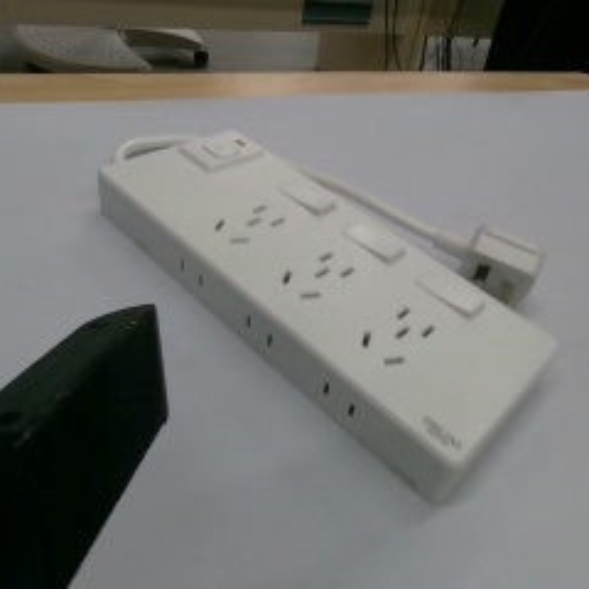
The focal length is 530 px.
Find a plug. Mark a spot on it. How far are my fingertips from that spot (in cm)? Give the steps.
Where the fingertips would meet: pixel (387, 330), depth ≈ 11.4 cm
Plug: pixel (501, 263), depth ≈ 25.1 cm
Ahead = object depth − fingertip depth = 25.1 − 11.4 = 13.7 cm
Right of the fingertips ≈ 6.6 cm
Down from the fingertips ≈ -2.2 cm
Distance = √(ahead² + right² + down²) = √(13.7² + 6.6² + (-2.2)²) = 15.4 cm
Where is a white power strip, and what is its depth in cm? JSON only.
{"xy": [415, 359], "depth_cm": 20.3}
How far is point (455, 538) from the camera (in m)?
0.179
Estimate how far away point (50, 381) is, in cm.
7.1
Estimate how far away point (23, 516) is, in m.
0.062
